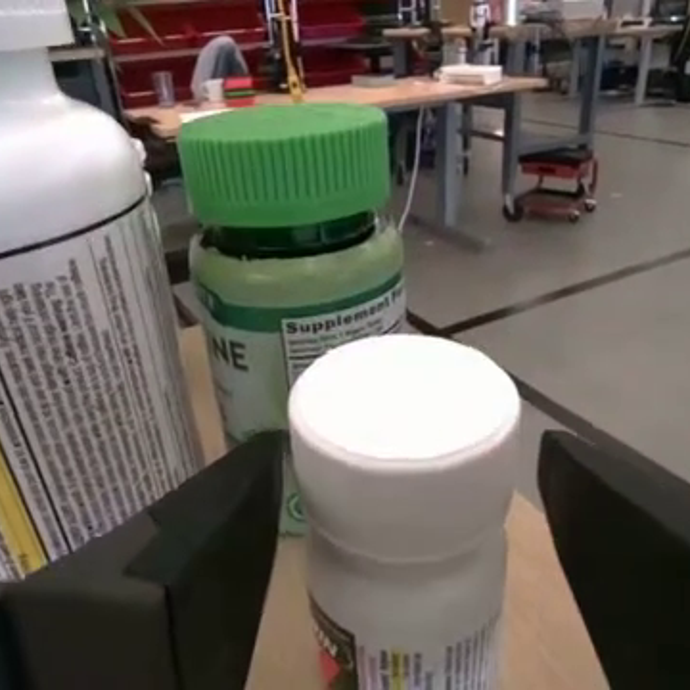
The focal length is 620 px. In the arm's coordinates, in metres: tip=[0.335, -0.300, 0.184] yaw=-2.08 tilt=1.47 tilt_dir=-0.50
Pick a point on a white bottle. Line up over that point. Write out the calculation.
White bottle: pixel (405, 409)
Where the gripper would land: (409, 453)
Error right in the picture ≈ -0.002 m
Error up in the picture ≈ -0.017 m, ignoring height (the point only appears above the landing spot because of the viewpoint)
Picture right, in the arm's axes = (cos(yaw), sin(yaw)) = (cos(-2.08), sin(-2.08)) = (-0.487, -0.873)
Picture up, in the arm's axes = (-sin(yaw), cos(yaw)) = (0.873, -0.487)
Move = error right × picture right + error up × picture up = -0.002 × (-0.487, -0.873) + (-0.017) × (0.873, -0.487) = (-0.014, 0.010) m
Goal = tip + move = (0.335, -0.300) + (-0.014, 0.010) = (0.321, -0.290) m
Length of the move = √((-0.014)² + 0.010²) = 0.017 m
Already lined up (within 0.02 m)? 0.017 < 0.02, so yes
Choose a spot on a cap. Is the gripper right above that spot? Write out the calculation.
Cap: pixel (284, 163)
Where the gripper would land: (409, 453)
Error right in the picture ≈ -0.020 m
Error up in the picture ≈ 0.024 m
Picture right, in the arm's axes = (cos(yaw), sin(yaw)) = (cos(-2.08), sin(-2.08)) = (-0.487, -0.873)
Picture up, in the arm's axes = (-sin(yaw), cos(yaw)) = (0.873, -0.487)
Move = error right × picture right + error up × picture up = -0.020 × (-0.487, -0.873) + 0.024 × (0.873, -0.487) = (0.031, 0.006) m
Goal = tip + move = (0.335, -0.300) + (0.031, 0.006) = (0.366, -0.294) m
Length of the move = √(0.031² + 0.006²) = 0.032 m
Lined up (within 0.02 m)? 0.032 ≥ 0.02, so no
